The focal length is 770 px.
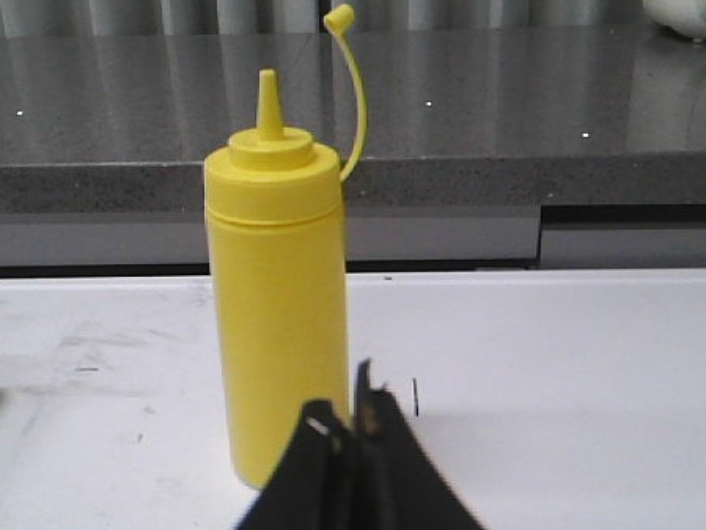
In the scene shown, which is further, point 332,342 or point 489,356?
point 489,356

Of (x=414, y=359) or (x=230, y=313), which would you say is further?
(x=414, y=359)

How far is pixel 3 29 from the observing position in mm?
1166

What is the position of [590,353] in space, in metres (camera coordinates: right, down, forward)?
(0.148, 0.055, 0.491)

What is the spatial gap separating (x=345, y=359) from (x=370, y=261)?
0.244m

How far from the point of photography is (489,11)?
3.697 feet

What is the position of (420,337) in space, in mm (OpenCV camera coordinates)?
(45, 48, 515)

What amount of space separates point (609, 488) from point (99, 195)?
402 millimetres

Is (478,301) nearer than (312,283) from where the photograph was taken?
No

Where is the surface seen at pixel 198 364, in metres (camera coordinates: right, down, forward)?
(-0.097, 0.063, 0.490)

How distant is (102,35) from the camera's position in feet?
3.751

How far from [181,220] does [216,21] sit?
0.666 meters

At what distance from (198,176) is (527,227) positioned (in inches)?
9.87

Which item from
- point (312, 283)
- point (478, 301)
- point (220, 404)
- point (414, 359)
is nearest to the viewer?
point (312, 283)

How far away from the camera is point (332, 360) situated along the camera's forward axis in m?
0.361

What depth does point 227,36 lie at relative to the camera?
1.117 m

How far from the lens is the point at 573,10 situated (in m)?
1.140

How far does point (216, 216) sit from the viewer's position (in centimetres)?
32.5

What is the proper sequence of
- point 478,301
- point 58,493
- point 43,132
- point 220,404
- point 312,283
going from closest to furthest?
point 312,283 → point 58,493 → point 220,404 → point 478,301 → point 43,132

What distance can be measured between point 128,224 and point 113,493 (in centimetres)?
25.9

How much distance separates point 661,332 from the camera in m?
0.513

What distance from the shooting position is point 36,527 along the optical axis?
365mm

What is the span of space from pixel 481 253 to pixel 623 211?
110 mm
